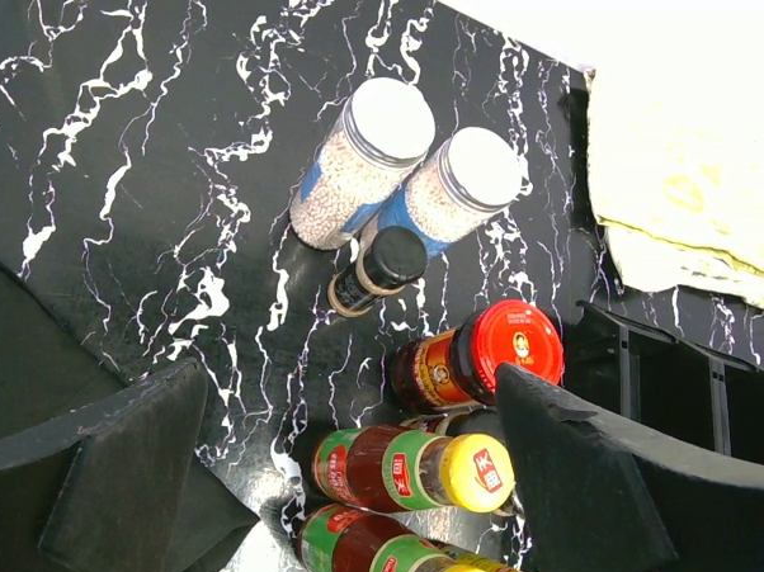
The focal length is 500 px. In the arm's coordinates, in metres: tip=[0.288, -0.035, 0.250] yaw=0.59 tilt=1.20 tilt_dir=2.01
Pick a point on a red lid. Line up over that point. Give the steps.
Red lid: at (514, 332)
Going straight down, the gripper lands at: (234, 427)
Gap right in the image ≈ 0.148 m
Gap up in the image ≈ 0.054 m
Image right, in the arm's axes = (cos(yaw), sin(yaw)) = (cos(0.59), sin(0.59)) = (0.831, 0.556)
Image up, in the arm's axes = (-sin(yaw), cos(yaw)) = (-0.556, 0.831)
Move = gap right × image right + gap up × image up = 0.148 × (0.831, 0.556) + 0.054 × (-0.556, 0.831) = (0.093, 0.127) m
Target = tip + move = (0.288, -0.035) + (0.093, 0.127) = (0.381, 0.092) m
Length of the move = √(0.093² + 0.127²) = 0.157 m
Lined up before moving (within 0.02 m)? 0.157 ≥ 0.02, so no
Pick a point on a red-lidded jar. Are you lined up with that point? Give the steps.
Red-lidded jar: at (441, 373)
Going straight down, the gripper lands at: (234, 427)
Gap right in the image ≈ 0.126 m
Gap up in the image ≈ 0.035 m
Image right, in the arm's axes = (cos(yaw), sin(yaw)) = (cos(0.59), sin(0.59)) = (0.831, 0.556)
Image up, in the arm's axes = (-sin(yaw), cos(yaw)) = (-0.556, 0.831)
Move = gap right × image right + gap up × image up = 0.126 × (0.831, 0.556) + 0.035 × (-0.556, 0.831) = (0.085, 0.099) m
Target = tip + move = (0.288, -0.035) + (0.085, 0.099) = (0.373, 0.064) m
Length of the move = √(0.085² + 0.099²) = 0.130 m
Lined up (within 0.02 m)? 0.130 ≥ 0.02, so no
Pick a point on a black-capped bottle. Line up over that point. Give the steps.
Black-capped bottle: at (392, 260)
Going straight down, the gripper lands at: (234, 427)
Gap right in the image ≈ 0.078 m
Gap up in the image ≈ 0.103 m
Image right, in the arm's axes = (cos(yaw), sin(yaw)) = (cos(0.59), sin(0.59)) = (0.831, 0.556)
Image up, in the arm's axes = (-sin(yaw), cos(yaw)) = (-0.556, 0.831)
Move = gap right × image right + gap up × image up = 0.078 × (0.831, 0.556) + 0.103 × (-0.556, 0.831) = (0.008, 0.129) m
Target = tip + move = (0.288, -0.035) + (0.008, 0.129) = (0.296, 0.094) m
Length of the move = √(0.008² + 0.129²) = 0.129 m
Lined up before moving (within 0.02 m)? 0.129 ≥ 0.02, so no
